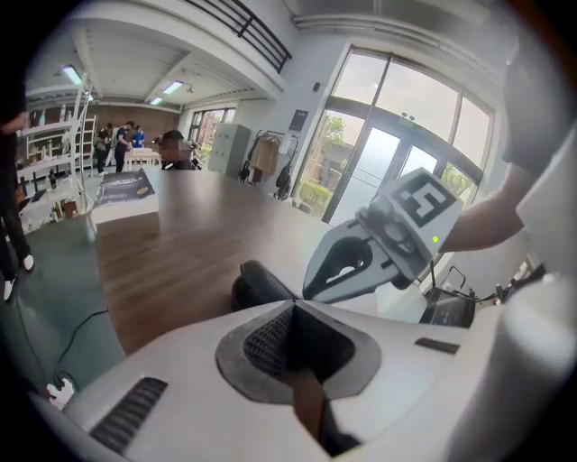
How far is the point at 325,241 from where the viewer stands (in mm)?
178

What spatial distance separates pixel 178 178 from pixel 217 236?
57.0 cm

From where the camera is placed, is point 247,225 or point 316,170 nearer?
point 247,225

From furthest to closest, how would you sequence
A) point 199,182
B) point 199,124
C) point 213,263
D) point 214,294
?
point 199,124
point 199,182
point 213,263
point 214,294

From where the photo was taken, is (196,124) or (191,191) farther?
(196,124)

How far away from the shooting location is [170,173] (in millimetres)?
595

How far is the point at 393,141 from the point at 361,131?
2.118 feet

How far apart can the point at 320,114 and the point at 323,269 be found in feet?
10.924

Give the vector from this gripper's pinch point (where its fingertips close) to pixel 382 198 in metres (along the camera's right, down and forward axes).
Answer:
(0.101, -0.094, 0.033)

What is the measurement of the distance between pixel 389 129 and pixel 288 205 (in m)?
2.754

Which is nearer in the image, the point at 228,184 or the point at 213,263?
the point at 213,263

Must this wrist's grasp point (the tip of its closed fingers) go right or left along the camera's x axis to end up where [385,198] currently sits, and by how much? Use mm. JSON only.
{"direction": "right", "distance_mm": 103}

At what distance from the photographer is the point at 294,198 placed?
323.8 cm

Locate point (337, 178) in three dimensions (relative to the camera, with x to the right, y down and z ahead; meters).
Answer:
(0.951, -1.114, 2.620)

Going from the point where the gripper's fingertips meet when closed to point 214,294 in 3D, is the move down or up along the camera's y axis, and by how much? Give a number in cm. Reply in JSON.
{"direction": "down", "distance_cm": 4.7}

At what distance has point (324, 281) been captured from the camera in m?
0.164

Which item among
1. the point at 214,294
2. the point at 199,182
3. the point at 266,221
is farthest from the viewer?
the point at 199,182

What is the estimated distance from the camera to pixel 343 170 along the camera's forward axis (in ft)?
8.231

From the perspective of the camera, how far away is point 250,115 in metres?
2.790

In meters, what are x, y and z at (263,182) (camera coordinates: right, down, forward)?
(-0.639, -1.153, 3.028)

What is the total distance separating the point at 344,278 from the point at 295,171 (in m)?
2.912

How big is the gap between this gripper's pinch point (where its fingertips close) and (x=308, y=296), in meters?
0.044

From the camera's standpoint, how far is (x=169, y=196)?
38.6cm

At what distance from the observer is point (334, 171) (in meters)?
2.617

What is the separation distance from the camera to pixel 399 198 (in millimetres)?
130

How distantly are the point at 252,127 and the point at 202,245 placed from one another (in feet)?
12.265

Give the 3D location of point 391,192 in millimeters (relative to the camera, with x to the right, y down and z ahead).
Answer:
(120, -47, 138)
